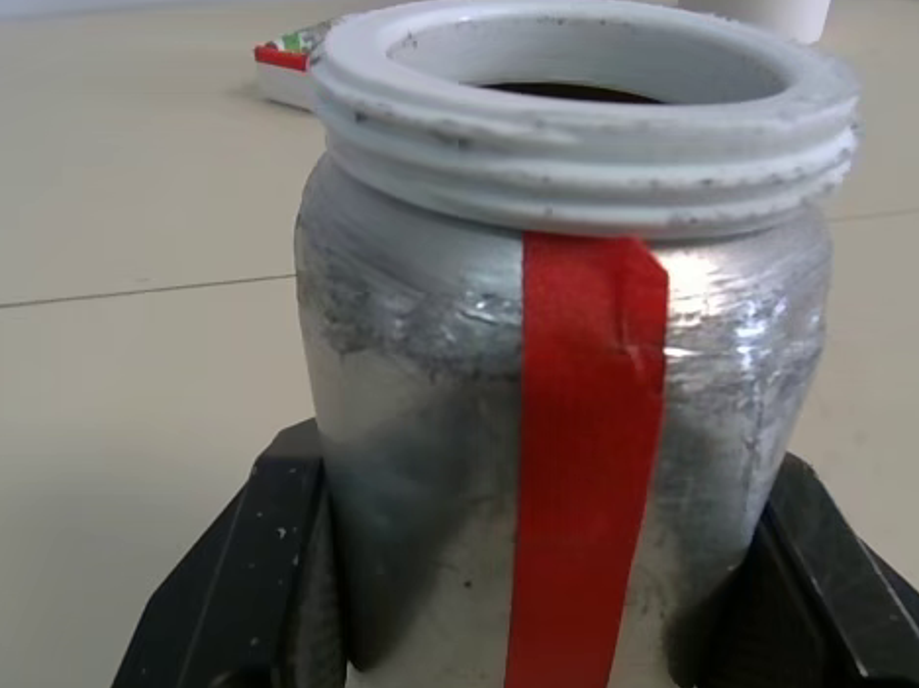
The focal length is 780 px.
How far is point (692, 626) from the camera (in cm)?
7.0
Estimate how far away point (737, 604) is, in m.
0.071
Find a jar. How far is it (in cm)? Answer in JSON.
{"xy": [461, 161], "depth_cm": 5.3}
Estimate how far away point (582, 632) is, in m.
0.065
